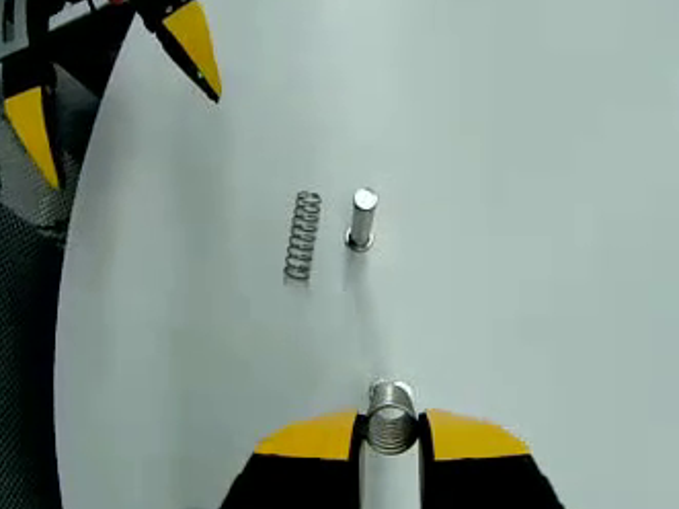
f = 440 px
am i right that the surface at column 286, row 33 is further from camera than the loose spring @ column 300, row 232
yes
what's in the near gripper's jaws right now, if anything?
The near gripper is holding a metal coil spring between its fingertips.
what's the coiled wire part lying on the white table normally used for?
storing energy and pushing back when compressed
Range to the surface at column 130, row 109? No need to be exact.
12 in
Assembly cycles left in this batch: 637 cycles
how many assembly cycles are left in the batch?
There are 637 cycles left in the batch.
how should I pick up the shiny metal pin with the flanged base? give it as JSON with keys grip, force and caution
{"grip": "pinch the shaft from both sides", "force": "light but firm", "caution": "smooth metal can slip, and a knock could tip it over"}
